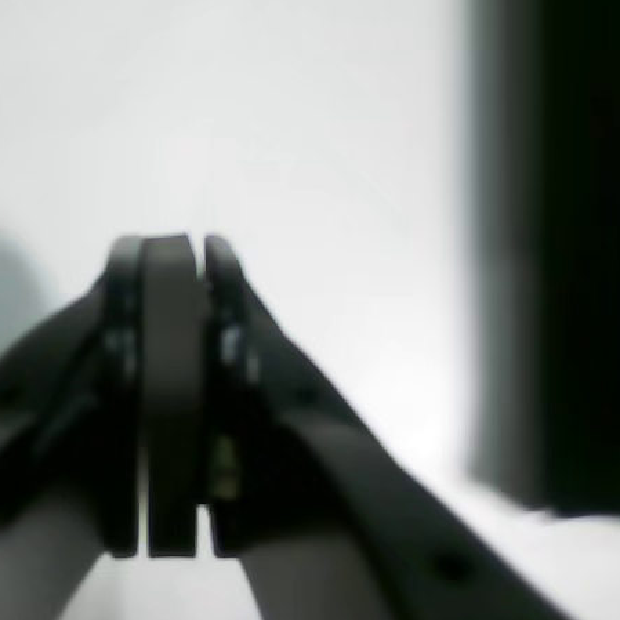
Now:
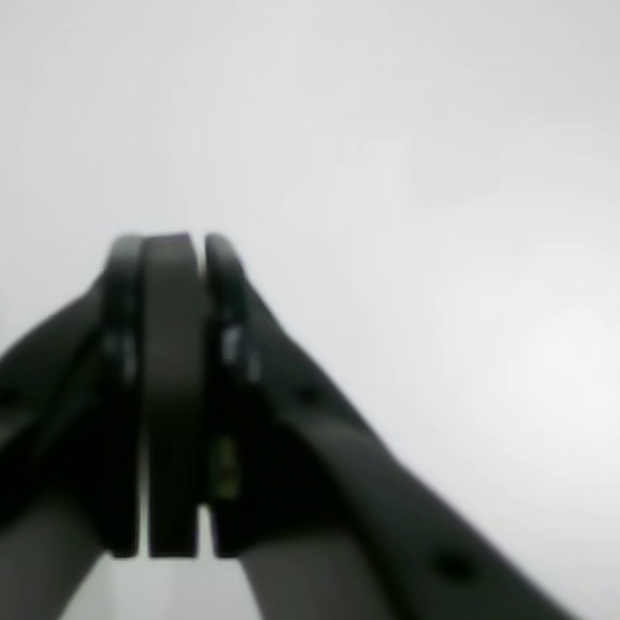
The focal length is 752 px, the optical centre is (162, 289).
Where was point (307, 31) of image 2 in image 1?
out of view
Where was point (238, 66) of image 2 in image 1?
out of view
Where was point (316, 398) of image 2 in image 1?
on the gripper
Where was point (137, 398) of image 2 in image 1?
on the gripper
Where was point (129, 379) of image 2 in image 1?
on the gripper
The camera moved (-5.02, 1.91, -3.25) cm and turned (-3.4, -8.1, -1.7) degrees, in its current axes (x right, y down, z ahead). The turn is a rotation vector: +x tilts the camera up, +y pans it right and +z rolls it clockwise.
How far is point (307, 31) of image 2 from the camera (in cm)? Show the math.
Match in image 1: out of view, so can't triangulate
Depth by eye ≈ 17.8 cm
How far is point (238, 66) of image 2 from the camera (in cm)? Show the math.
Match in image 1: out of view, so can't triangulate
Depth by eye ≈ 17.7 cm
